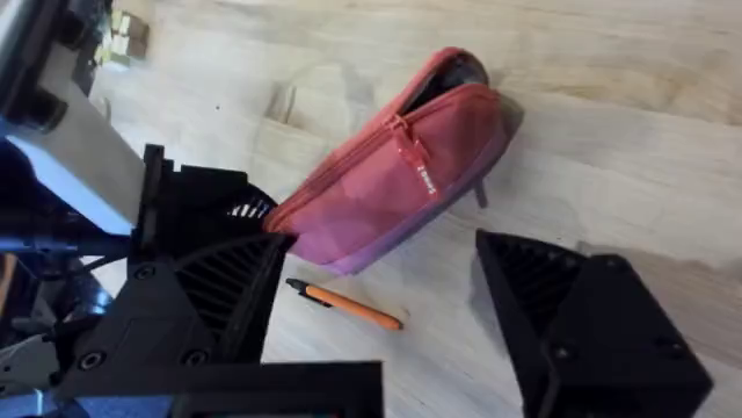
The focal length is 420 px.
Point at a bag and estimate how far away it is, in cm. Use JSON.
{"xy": [394, 174], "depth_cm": 31.0}
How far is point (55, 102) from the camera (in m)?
0.189
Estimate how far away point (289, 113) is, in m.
0.496
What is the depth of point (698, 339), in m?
0.258
